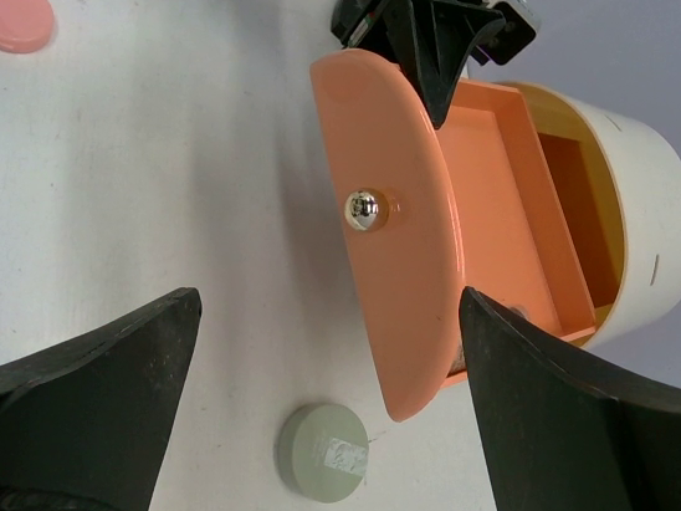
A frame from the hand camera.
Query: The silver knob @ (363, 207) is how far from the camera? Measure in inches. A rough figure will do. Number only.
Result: 10
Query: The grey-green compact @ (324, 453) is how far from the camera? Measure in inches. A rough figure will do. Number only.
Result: 15
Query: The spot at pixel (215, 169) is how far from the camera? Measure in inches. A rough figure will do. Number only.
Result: 17
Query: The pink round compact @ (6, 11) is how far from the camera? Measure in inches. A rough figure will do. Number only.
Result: 14
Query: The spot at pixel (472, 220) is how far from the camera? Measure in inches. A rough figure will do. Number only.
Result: 13
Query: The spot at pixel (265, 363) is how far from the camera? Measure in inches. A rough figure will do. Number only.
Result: 16
